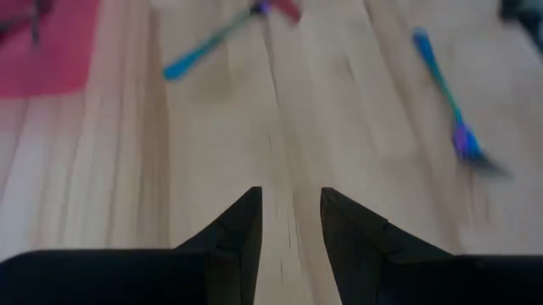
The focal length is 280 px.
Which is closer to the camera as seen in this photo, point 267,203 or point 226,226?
point 226,226

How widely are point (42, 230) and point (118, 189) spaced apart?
0.216 feet

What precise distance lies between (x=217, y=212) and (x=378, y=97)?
210 millimetres

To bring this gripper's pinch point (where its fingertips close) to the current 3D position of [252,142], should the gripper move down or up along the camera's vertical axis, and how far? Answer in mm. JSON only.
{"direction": "up", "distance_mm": 31}

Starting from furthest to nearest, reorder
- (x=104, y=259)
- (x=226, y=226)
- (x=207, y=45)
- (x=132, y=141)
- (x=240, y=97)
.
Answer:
1. (x=207, y=45)
2. (x=240, y=97)
3. (x=132, y=141)
4. (x=226, y=226)
5. (x=104, y=259)

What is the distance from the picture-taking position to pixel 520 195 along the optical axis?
0.855 feet

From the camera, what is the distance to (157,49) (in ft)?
1.039

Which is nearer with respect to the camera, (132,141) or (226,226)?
(226,226)

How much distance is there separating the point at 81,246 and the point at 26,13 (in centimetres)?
29.8

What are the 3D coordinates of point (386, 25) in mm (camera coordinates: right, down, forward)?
(145, -166, 349)

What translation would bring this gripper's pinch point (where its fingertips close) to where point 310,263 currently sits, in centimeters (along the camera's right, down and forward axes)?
(2.1, 7.1, 11.8)

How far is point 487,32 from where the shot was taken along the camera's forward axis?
13.90 inches

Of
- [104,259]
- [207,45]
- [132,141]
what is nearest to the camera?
[104,259]

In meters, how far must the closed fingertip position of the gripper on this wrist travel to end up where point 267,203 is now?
0.141

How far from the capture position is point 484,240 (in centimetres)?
24.1

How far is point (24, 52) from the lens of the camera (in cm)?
30.7

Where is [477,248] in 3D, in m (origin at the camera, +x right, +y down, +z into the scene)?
(0.179, 0.082, 0.238)

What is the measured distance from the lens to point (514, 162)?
0.275 m

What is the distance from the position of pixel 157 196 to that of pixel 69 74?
18.1cm

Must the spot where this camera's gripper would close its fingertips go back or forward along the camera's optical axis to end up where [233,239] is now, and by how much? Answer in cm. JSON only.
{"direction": "back", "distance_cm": 4.6}

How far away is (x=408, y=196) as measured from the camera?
256 millimetres

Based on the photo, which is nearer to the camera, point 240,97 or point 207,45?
point 240,97

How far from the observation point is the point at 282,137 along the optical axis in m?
0.275

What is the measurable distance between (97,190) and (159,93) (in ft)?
0.373

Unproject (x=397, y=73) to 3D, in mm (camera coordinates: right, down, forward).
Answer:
(144, -95, 317)

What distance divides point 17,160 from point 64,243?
99 mm

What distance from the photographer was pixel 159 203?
0.797 feet
